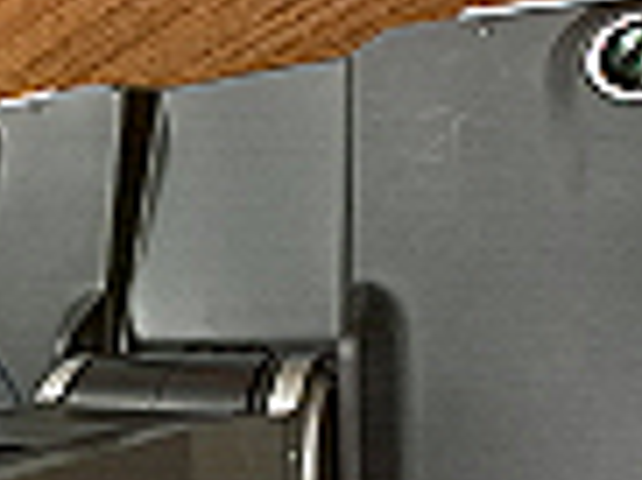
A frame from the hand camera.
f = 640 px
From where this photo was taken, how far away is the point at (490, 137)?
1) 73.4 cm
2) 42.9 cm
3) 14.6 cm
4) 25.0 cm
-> 2) 42.9 cm
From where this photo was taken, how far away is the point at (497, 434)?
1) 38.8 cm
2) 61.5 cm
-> 1) 38.8 cm
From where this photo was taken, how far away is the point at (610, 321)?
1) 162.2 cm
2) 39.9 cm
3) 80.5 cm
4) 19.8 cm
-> 2) 39.9 cm
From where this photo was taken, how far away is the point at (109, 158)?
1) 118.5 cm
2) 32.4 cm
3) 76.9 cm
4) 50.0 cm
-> 4) 50.0 cm
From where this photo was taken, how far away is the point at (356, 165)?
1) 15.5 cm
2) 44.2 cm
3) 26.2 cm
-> 2) 44.2 cm
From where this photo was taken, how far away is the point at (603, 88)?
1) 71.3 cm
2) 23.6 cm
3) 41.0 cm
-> 3) 41.0 cm
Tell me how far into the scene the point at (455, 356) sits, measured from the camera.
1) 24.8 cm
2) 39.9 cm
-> 2) 39.9 cm
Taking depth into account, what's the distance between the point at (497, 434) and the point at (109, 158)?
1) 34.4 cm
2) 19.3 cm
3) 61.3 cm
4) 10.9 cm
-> 1) 34.4 cm
